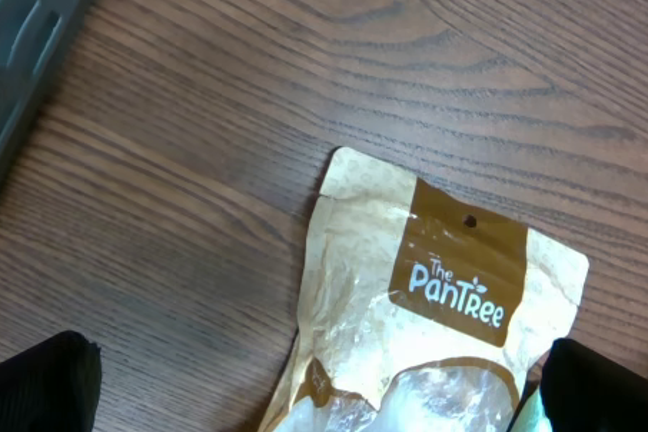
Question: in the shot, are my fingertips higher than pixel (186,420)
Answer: Yes

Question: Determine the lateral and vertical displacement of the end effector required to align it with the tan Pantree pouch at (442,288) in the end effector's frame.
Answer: 6.0 cm to the right / 6.0 cm down

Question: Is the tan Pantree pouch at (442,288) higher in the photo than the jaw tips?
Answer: Yes

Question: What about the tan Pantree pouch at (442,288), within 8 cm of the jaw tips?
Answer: No

